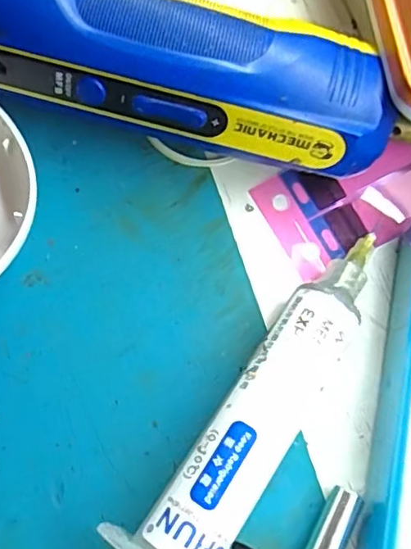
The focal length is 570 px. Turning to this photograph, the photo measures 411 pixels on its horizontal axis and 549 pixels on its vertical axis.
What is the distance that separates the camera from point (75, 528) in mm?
135

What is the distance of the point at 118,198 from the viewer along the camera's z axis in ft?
0.524

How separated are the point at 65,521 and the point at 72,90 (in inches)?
4.13

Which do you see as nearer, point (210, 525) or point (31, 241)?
point (210, 525)

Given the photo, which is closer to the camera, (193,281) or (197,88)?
(197,88)

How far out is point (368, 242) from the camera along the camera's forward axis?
159 millimetres

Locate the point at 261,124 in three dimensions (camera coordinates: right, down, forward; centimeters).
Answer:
(1.2, -3.5, 13.9)

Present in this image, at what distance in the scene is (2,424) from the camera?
0.138m

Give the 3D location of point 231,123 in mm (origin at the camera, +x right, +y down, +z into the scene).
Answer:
(5, -36, 140)

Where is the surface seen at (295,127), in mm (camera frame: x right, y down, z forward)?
(20, -34, 139)

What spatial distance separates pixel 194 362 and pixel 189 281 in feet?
0.072

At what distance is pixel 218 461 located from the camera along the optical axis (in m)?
0.126

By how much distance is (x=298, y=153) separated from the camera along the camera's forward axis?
0.145 meters

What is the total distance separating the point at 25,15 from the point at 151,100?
0.114ft

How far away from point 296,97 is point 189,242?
0.047 meters

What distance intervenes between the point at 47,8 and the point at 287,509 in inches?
5.20

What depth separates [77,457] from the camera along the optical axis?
13.9 centimetres

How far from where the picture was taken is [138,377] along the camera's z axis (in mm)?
147

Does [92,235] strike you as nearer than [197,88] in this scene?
No

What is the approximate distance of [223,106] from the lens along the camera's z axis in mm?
136

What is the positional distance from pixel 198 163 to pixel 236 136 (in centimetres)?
2.4
